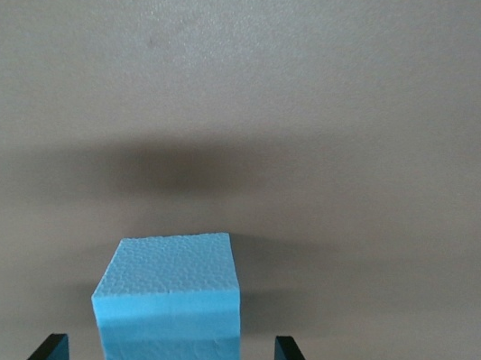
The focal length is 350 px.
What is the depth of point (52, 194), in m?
0.184
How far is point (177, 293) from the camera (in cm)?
13.5
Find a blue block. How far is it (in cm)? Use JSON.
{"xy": [167, 296], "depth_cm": 13.5}
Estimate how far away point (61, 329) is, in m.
0.212
